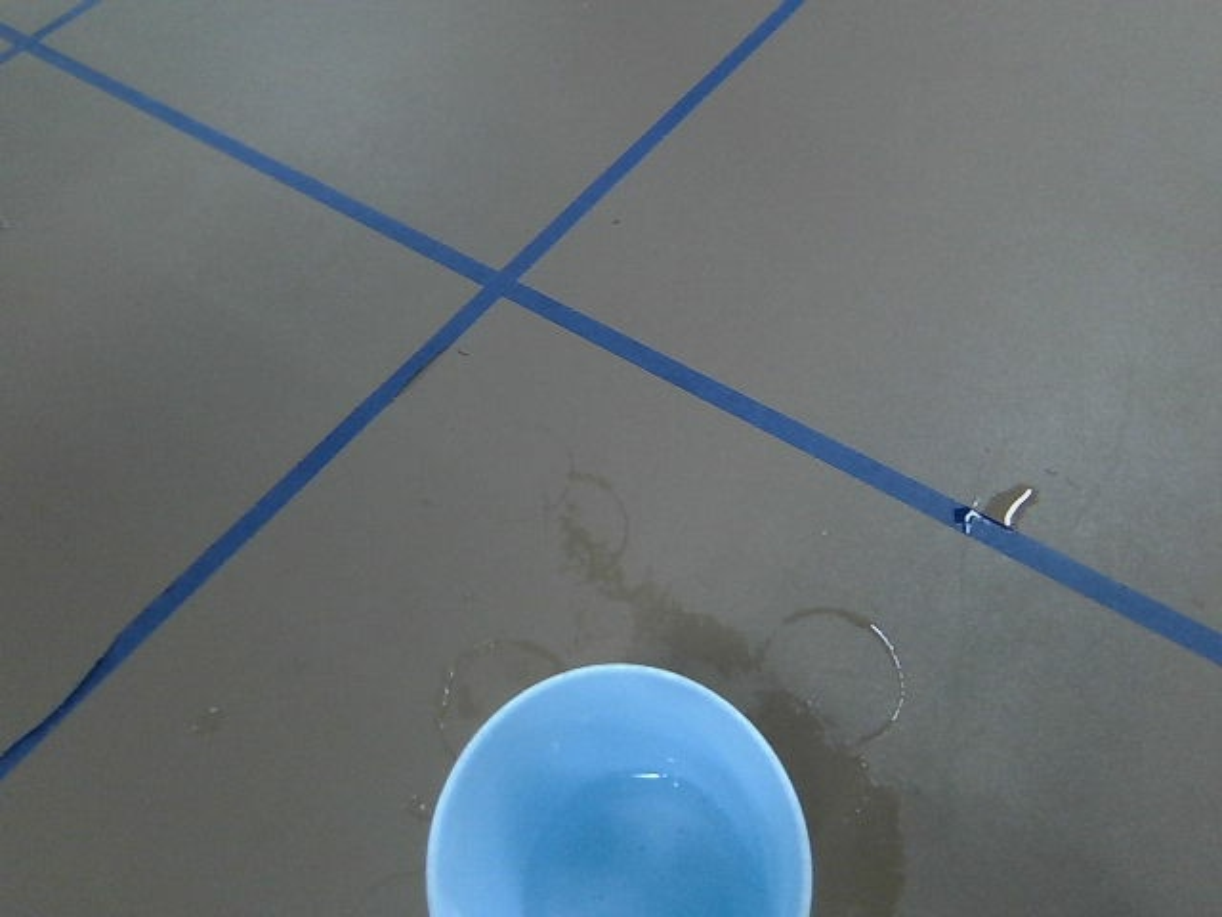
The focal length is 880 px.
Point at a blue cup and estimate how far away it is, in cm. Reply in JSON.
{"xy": [619, 793], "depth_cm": 24.6}
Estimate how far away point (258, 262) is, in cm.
40.3
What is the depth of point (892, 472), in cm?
30.7
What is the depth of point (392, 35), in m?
0.499
